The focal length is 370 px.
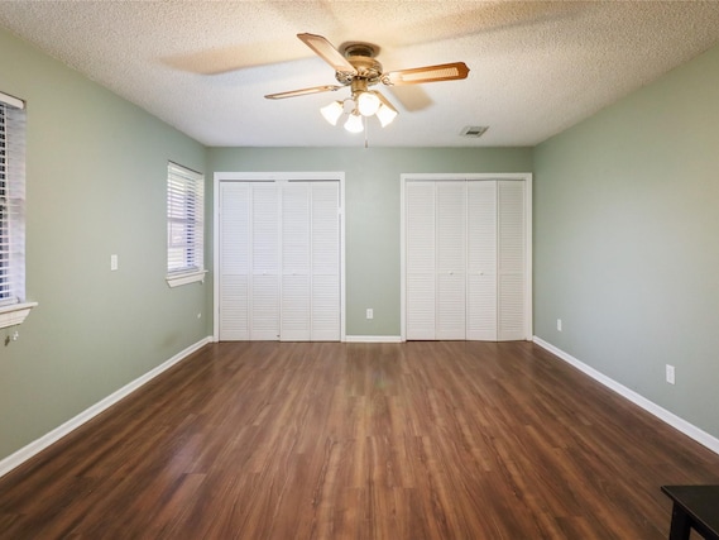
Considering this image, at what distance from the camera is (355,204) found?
15.4ft

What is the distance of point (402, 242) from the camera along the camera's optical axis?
4.70 metres

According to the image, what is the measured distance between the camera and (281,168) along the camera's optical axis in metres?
4.66

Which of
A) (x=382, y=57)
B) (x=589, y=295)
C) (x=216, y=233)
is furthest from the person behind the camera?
(x=216, y=233)

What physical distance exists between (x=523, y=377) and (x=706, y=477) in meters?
1.52

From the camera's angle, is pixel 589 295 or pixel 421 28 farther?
pixel 589 295

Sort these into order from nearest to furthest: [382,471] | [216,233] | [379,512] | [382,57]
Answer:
[379,512]
[382,471]
[382,57]
[216,233]

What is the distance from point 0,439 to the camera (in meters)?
1.97

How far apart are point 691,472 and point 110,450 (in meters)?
3.33

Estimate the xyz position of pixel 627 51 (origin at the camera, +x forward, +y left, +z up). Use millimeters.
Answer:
(2347, -1679, 1372)

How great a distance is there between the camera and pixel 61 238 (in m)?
2.40

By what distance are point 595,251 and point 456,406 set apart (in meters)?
2.01

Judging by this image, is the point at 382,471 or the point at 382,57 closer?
the point at 382,471

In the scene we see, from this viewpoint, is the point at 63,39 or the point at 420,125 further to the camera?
the point at 420,125

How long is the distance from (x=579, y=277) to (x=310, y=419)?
2986 mm

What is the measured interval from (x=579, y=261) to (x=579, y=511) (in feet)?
8.73

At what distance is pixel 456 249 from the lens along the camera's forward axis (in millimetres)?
4748

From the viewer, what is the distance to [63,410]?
2.41 metres

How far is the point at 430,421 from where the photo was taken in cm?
261

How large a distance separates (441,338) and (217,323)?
289 cm

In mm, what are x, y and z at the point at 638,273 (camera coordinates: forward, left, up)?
(2935, -2188, -30)

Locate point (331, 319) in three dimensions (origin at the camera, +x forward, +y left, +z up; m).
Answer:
(4.75, 0.36, -0.64)

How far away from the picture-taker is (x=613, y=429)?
2.51 m
